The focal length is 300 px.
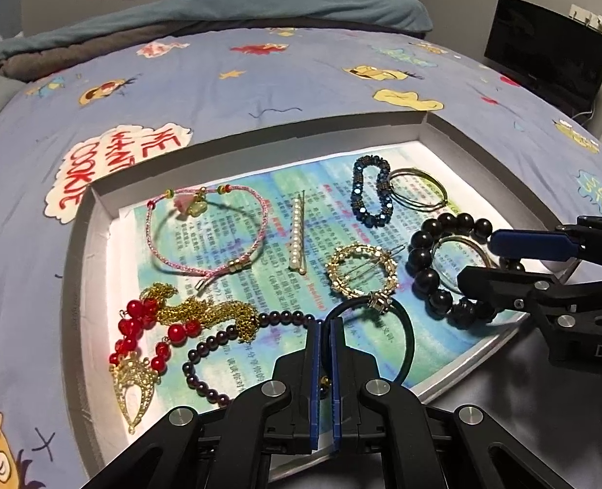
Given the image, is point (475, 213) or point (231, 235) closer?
point (231, 235)

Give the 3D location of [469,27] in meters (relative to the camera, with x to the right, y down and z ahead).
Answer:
(1.007, -1.383, 1.274)

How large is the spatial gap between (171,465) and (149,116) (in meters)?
0.364

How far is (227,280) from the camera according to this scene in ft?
0.521

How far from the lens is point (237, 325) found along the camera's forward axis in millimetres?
140

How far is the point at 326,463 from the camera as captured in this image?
96 millimetres

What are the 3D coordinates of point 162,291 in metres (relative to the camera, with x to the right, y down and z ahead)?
(-0.076, 0.025, 0.150)

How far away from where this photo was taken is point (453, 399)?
0.113 metres

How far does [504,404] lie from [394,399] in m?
0.095

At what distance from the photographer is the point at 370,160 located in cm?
23.2

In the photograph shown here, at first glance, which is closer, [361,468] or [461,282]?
[361,468]

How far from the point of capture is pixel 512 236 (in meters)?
0.152

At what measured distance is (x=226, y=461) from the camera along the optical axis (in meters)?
0.050

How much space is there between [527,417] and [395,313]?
97 mm

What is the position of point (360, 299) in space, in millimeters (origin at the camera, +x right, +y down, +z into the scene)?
(31, 29, 151)

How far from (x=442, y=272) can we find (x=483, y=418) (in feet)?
0.394

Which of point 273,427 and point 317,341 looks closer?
point 273,427

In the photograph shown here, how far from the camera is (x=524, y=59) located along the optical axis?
996mm

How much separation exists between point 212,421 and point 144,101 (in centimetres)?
42.0

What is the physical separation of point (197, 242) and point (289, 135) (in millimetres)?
104

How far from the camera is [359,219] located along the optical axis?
0.193 m

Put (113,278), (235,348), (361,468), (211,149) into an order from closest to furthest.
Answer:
(361,468) < (235,348) < (113,278) < (211,149)

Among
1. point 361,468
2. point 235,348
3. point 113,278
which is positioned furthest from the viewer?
point 113,278
